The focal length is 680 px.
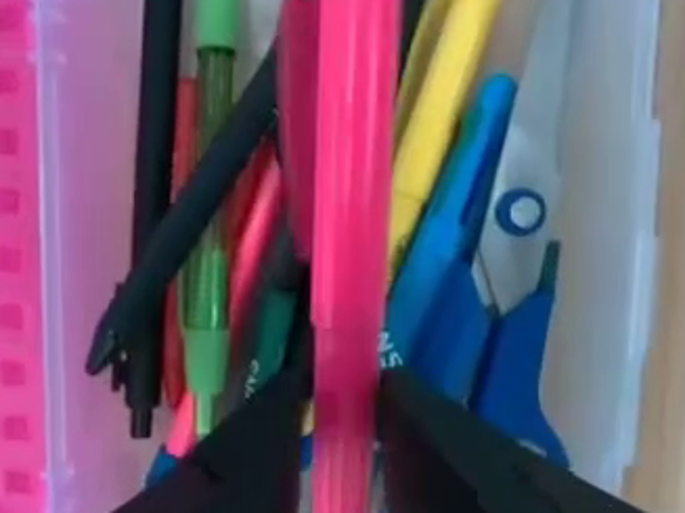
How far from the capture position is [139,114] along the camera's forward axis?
0.569 ft

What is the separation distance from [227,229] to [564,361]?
0.094m

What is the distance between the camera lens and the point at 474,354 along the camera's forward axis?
6.47 inches

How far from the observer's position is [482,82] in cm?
16.5

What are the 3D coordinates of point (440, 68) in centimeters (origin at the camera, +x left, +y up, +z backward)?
(-2.3, 4.4, -16.4)

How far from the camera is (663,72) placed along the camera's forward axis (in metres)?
0.175

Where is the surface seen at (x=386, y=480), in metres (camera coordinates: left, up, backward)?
(-0.006, -0.032, -0.096)

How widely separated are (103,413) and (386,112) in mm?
127

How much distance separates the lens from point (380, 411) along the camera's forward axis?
0.100 metres

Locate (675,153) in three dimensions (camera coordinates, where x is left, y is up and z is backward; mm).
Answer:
(-82, 25, -176)

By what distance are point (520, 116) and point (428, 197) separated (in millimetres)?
28

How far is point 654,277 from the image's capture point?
0.585 feet

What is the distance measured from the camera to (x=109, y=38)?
17.2cm

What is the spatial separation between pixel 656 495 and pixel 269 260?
0.119 meters

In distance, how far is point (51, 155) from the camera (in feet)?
0.519

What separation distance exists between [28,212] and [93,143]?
0.038m

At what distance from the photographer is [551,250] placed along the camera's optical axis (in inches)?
6.39

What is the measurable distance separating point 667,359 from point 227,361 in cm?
11.2
